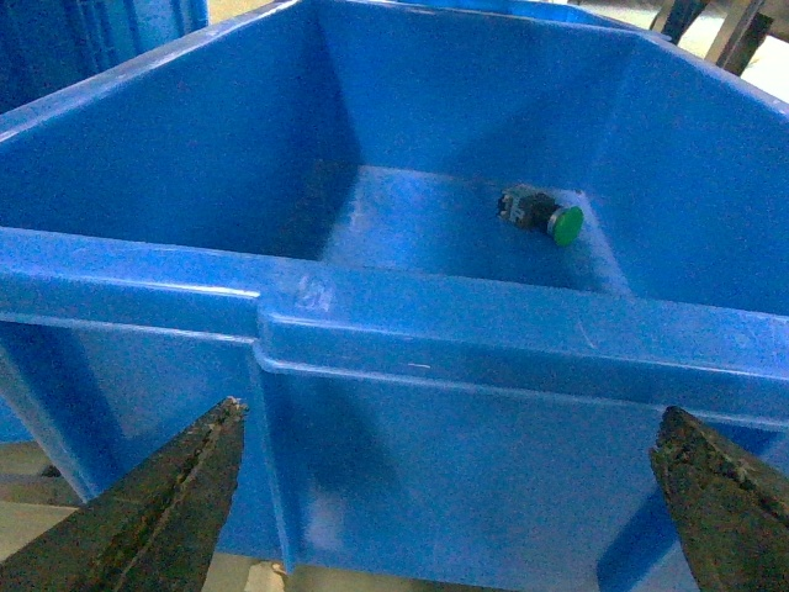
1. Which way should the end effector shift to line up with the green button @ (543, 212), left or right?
right
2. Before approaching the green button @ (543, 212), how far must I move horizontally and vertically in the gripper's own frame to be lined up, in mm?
118mm to the right / 88mm down
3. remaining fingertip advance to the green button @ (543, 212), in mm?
376mm
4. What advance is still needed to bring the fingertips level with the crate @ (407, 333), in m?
0.008m
